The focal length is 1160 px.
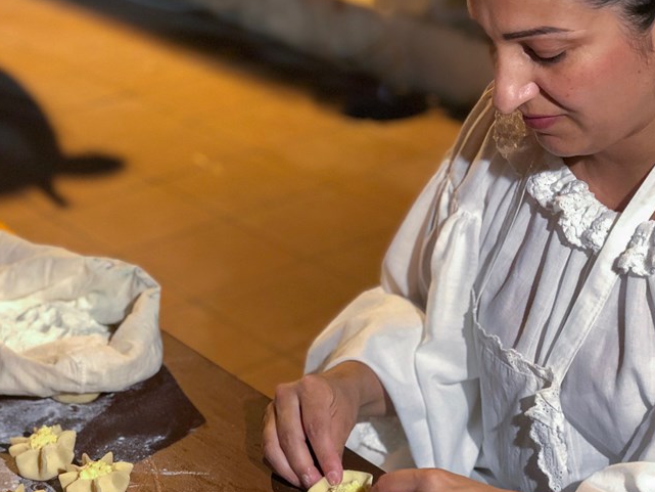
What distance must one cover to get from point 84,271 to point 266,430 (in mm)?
435

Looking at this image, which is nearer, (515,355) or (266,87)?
(515,355)

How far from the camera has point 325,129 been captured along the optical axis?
5.16 metres

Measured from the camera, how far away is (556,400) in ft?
4.93

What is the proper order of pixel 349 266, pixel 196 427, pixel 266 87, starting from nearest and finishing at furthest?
1. pixel 196 427
2. pixel 349 266
3. pixel 266 87

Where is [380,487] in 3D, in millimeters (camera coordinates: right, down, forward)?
(60, 272, 1308)

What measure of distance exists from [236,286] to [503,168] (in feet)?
7.49

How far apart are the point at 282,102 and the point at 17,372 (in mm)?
4000

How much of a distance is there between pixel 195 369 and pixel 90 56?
15.0 ft

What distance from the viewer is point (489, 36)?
53.8 inches

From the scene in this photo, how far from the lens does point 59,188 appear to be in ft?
15.3

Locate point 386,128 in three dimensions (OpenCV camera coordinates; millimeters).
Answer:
(263, -523, 5162)

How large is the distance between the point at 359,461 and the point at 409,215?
46 cm

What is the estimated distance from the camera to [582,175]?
1.55m

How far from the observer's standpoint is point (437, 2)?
5051 millimetres

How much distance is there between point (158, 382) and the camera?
5.25 ft

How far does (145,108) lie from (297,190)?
3.74 feet

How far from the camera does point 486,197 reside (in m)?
1.67

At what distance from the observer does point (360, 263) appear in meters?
4.02

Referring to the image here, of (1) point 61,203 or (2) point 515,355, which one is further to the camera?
(1) point 61,203

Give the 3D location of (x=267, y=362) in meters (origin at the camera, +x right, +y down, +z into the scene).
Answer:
(-0.18, 0.34, 3.42)

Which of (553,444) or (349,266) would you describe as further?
(349,266)

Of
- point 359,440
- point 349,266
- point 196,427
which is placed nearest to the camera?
point 196,427
